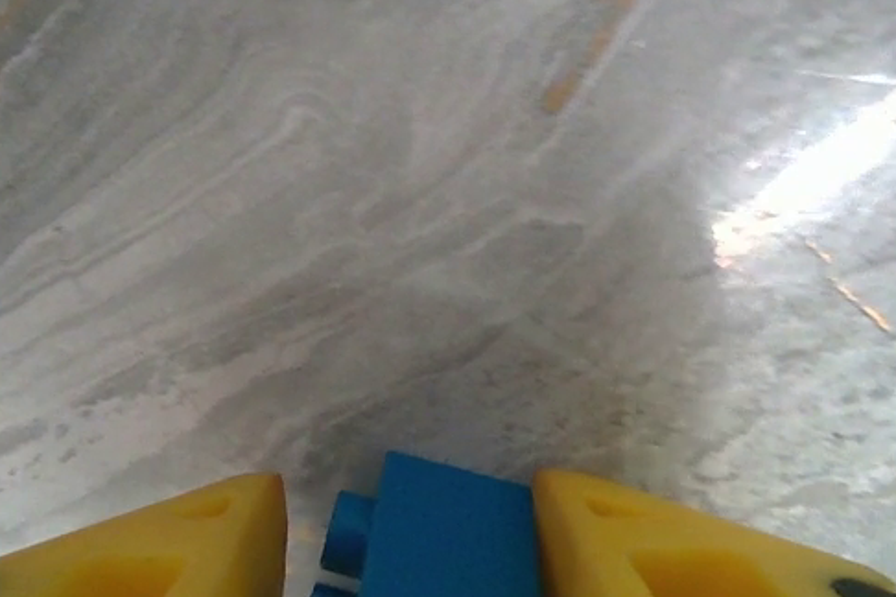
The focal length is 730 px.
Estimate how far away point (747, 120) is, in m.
0.073
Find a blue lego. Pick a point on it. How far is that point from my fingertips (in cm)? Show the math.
Where the fingertips would meet: pixel (404, 512), depth ≈ 9.3 cm
Blue lego: pixel (441, 551), depth ≈ 8.0 cm
Forward = object depth - fingertip depth = 8.0 - 9.3 = -1.3 cm
Right of the fingertips ≈ 0.4 cm
Down from the fingertips ≈ -0.1 cm
Total distance = √(forward² + right² + down²) = √((-1.3)² + 0.4² + (-0.1)²) = 1.4 cm
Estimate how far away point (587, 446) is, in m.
0.089
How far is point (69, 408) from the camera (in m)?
0.097
